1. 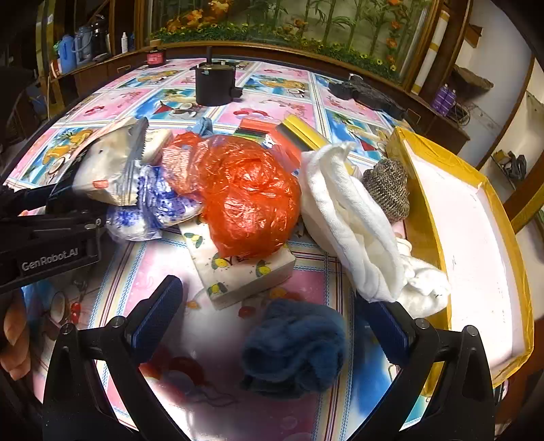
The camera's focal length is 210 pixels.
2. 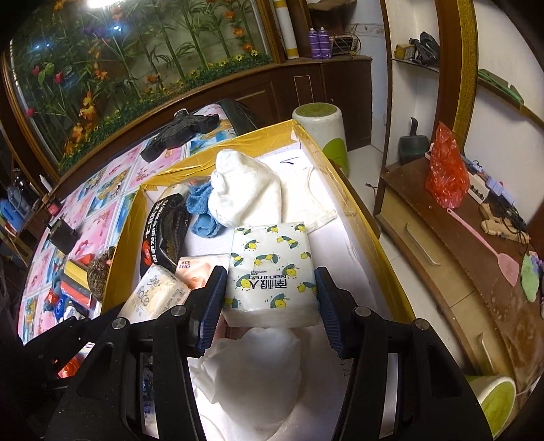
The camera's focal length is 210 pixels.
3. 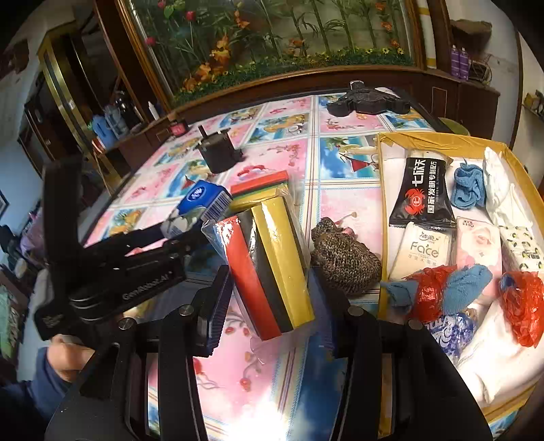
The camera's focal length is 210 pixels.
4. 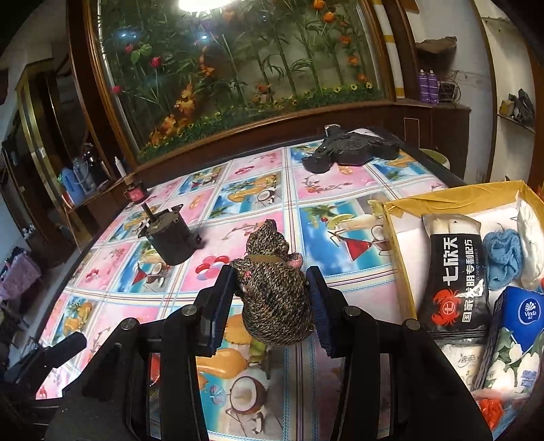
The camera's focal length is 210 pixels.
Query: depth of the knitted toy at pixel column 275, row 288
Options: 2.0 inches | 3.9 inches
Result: 3.9 inches
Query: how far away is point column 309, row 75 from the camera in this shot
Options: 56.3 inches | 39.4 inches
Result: 39.4 inches
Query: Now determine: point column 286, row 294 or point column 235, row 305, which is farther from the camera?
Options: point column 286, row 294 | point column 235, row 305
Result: point column 235, row 305
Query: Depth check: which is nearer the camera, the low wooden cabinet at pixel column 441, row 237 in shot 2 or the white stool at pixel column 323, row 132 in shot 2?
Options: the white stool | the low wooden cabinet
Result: the low wooden cabinet
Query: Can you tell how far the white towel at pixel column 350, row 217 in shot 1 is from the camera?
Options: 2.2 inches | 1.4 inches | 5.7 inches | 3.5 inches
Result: 3.5 inches
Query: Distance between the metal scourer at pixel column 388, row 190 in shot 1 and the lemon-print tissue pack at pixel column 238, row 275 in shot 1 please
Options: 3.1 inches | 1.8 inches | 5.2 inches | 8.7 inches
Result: 5.2 inches
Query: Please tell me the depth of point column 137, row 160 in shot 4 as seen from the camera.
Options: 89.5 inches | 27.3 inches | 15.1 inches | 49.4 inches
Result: 49.4 inches
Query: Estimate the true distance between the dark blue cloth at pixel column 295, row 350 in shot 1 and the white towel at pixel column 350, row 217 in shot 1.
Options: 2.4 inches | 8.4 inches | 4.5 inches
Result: 2.4 inches
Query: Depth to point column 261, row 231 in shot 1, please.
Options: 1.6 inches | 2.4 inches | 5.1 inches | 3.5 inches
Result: 3.5 inches
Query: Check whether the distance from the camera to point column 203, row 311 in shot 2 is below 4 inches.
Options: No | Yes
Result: Yes
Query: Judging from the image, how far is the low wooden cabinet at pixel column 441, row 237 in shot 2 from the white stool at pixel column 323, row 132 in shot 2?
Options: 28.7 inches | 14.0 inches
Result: 28.7 inches
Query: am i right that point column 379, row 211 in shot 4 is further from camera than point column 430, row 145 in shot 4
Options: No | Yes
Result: No
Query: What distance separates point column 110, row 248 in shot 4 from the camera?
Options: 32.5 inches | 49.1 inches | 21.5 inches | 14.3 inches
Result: 14.3 inches
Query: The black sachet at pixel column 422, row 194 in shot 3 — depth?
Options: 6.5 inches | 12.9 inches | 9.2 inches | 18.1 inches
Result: 6.5 inches
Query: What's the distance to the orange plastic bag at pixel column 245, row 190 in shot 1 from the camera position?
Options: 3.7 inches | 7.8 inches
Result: 3.7 inches
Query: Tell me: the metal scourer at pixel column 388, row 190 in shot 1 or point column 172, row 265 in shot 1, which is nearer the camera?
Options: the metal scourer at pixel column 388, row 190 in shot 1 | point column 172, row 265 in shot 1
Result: point column 172, row 265 in shot 1
